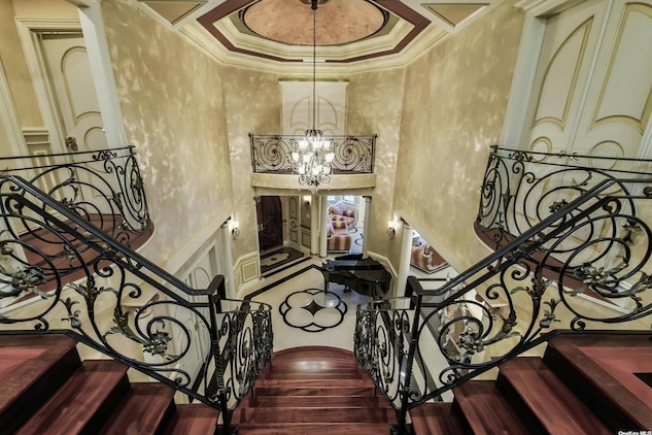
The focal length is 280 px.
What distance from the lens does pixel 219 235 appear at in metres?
6.11

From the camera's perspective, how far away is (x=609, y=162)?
2197mm

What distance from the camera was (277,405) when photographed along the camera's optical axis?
2.86 m

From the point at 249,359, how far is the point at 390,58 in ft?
20.2

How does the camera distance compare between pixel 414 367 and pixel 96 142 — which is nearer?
pixel 96 142

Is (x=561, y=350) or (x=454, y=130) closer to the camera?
(x=561, y=350)

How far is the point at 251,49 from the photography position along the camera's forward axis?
567 centimetres

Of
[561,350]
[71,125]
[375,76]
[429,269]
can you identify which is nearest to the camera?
[561,350]

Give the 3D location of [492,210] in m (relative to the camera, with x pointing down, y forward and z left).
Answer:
(-0.08, 3.26, -1.94)

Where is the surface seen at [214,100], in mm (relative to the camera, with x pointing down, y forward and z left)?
(-2302, 5506, 2191)

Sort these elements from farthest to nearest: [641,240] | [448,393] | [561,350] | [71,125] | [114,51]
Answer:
[448,393]
[71,125]
[114,51]
[641,240]
[561,350]

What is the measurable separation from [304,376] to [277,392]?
3.87 ft

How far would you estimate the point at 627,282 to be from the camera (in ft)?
6.54

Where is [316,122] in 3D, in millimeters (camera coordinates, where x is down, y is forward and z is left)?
(-2414, 7092, 237)

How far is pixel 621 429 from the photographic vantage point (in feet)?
4.10

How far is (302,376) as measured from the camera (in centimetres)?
436

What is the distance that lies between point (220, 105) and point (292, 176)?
2060mm

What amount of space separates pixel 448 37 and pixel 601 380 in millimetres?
4544

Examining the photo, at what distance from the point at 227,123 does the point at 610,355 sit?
256 inches

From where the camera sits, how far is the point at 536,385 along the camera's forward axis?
5.08 ft

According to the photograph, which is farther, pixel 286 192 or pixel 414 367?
pixel 286 192

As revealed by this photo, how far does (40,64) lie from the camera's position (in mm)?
3308

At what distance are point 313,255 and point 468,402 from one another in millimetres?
8039
